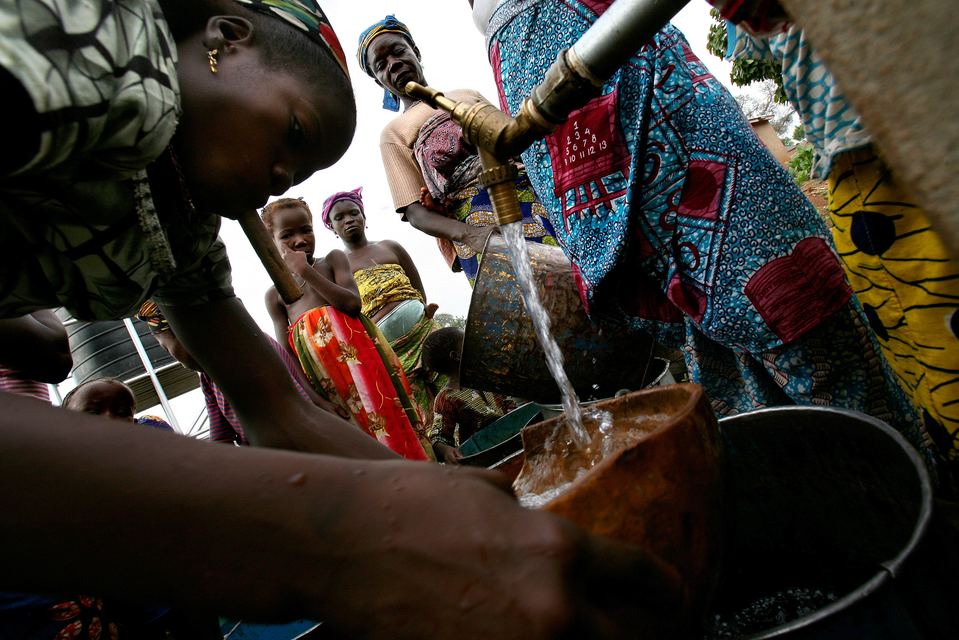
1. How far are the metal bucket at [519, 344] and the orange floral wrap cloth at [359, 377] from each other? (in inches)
24.6 inches
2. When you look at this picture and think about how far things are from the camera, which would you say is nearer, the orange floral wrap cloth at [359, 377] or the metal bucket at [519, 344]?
the metal bucket
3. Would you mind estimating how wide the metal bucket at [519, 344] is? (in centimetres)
36.9 centimetres
